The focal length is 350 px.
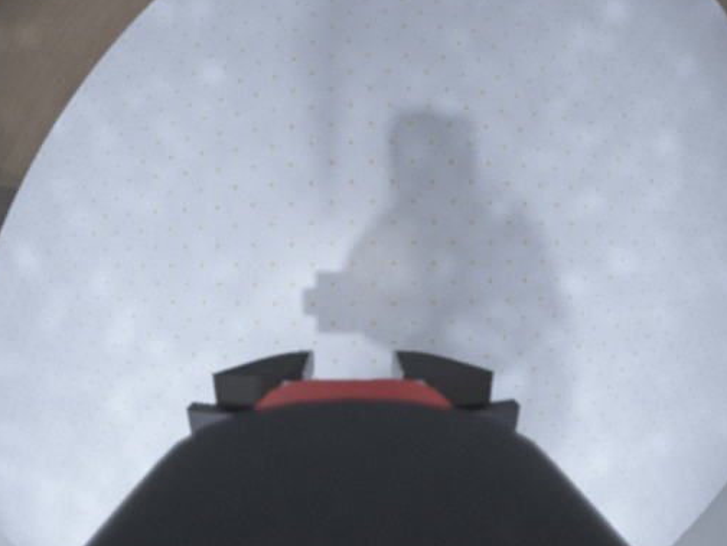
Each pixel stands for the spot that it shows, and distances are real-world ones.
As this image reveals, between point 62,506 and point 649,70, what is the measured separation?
0.745 m

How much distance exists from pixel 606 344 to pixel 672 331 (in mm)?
81

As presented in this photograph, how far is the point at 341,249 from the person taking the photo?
0.206m

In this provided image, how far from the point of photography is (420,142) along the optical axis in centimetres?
19.9

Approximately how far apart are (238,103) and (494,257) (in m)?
0.189

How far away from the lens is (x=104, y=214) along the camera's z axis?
20.4 centimetres

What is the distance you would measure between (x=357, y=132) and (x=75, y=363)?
28.7 cm

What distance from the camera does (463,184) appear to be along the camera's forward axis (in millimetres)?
201

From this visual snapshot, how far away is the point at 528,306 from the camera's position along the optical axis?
0.685 feet

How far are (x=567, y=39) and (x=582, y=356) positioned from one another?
23.2 centimetres

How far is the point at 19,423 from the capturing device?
228mm

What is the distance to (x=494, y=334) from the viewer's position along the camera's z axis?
8.30 inches

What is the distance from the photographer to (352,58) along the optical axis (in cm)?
19.3

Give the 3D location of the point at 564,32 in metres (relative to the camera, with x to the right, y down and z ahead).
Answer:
(0.153, -0.177, 0.188)

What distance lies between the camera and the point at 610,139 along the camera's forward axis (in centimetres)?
19.6

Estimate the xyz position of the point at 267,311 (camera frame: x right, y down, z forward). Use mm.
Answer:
(-59, 24, 210)

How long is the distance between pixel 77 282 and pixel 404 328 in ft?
0.817

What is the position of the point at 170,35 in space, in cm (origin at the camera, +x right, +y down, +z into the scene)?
(-14.2, -17.5, 19.0)
